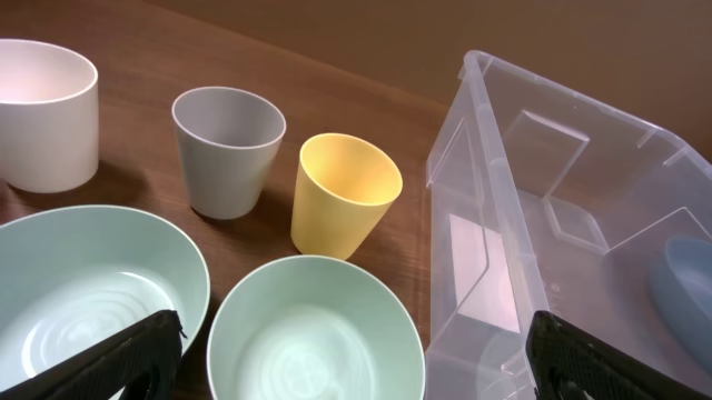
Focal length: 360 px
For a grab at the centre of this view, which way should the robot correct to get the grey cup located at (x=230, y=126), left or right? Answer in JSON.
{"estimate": "left"}
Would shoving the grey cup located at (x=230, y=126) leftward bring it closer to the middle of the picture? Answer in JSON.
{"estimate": "no"}
